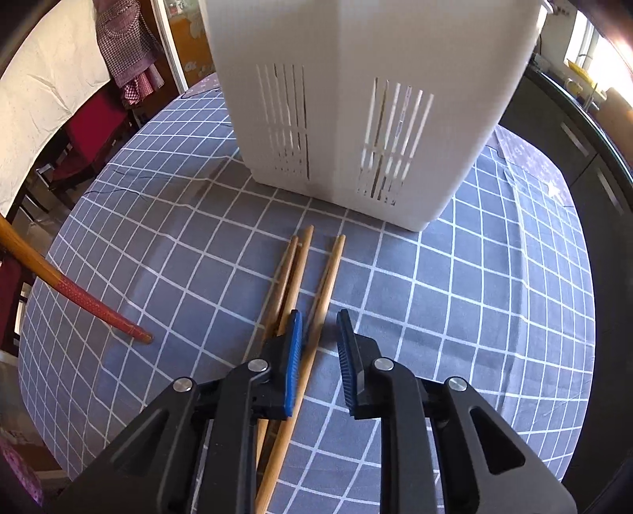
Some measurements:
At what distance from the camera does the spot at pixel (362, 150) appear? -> 109 millimetres
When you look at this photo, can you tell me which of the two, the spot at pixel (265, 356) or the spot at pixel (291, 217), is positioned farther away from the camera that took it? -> The spot at pixel (291, 217)
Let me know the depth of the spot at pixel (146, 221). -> 162 millimetres
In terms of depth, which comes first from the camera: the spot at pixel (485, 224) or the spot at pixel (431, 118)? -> The spot at pixel (431, 118)
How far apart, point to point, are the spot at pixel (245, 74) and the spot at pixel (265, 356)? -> 124 millimetres
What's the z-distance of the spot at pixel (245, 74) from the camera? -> 86 millimetres
